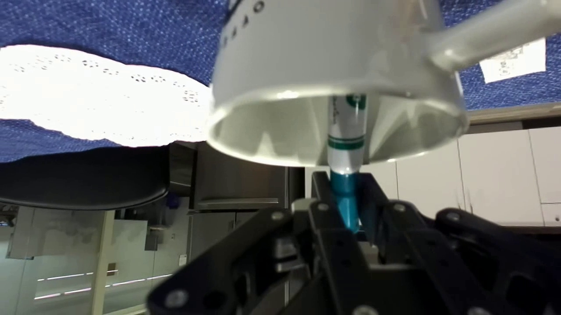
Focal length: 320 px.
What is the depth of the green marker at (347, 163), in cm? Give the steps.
Physical span ≈ 1.5 cm
Endpoints: (328, 163), (362, 164)
Span in pixels = √((362 - 328)² + (164 - 163)²) = 34 px
Distance from the camera = focal length · physical span / span in pixels = 320 · 1.5 / 34 = 14.1 cm
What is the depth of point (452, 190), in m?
2.571
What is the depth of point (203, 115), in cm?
34.1
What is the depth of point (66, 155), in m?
0.737
